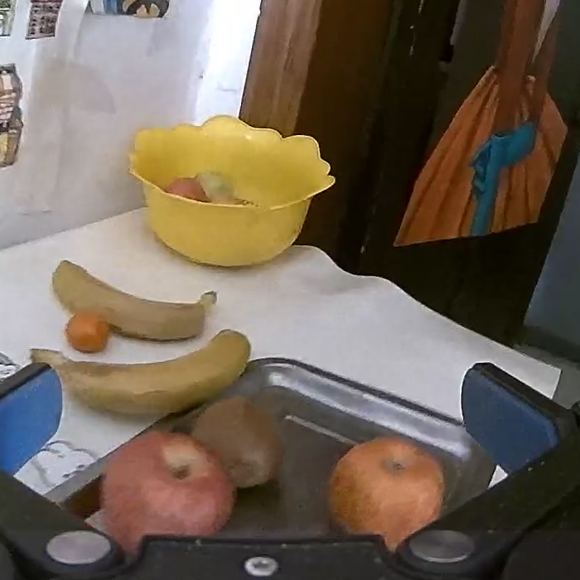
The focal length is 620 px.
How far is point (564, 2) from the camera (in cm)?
113.6
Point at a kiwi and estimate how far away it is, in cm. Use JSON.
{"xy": [234, 428], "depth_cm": 35.1}
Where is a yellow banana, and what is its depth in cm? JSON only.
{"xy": [151, 320], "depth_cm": 49.0}
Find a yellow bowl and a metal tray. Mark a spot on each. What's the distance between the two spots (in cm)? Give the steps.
Yellow bowl: at (270, 170), depth ~ 72.8 cm
Metal tray: at (321, 413), depth ~ 44.5 cm
Gap in the image plane ~ 20.6 cm
Depth gap = 72.8 - 44.5 = 28.3 cm
Total distance = sqrt(gap in the image plane**2 + depth gap**2) = sqrt(20.6**2 + 28.3**2) = 35.0 cm
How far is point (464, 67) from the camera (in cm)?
98.4
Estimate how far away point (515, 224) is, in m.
1.354
